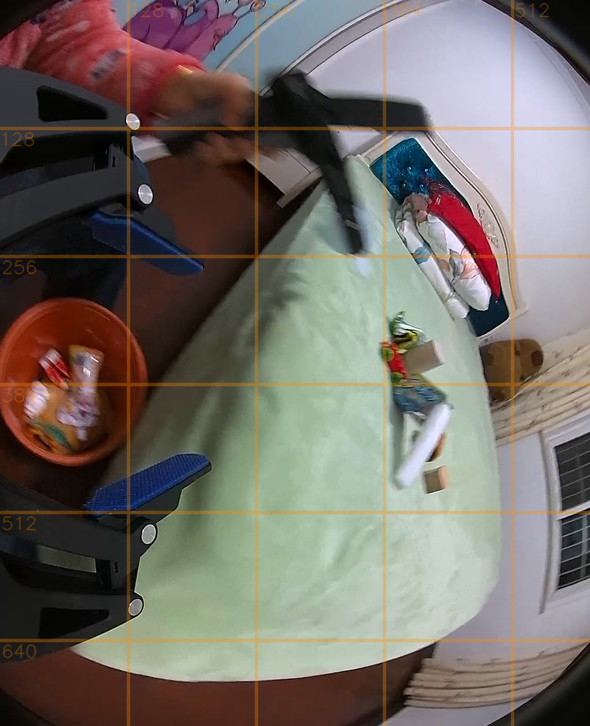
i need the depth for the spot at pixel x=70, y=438 0.342 metres
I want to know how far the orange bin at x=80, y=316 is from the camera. 0.348 metres
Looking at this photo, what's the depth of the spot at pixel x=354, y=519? 0.231 metres
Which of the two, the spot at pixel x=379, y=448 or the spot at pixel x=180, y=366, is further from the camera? The spot at pixel x=180, y=366
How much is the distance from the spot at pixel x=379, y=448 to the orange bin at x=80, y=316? 0.473 metres
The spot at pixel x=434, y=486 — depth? 0.379 metres
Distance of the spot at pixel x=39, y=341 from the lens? 0.336 metres
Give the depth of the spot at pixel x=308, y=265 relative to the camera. 0.376 metres
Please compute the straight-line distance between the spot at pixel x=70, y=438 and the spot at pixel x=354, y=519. 0.444 metres
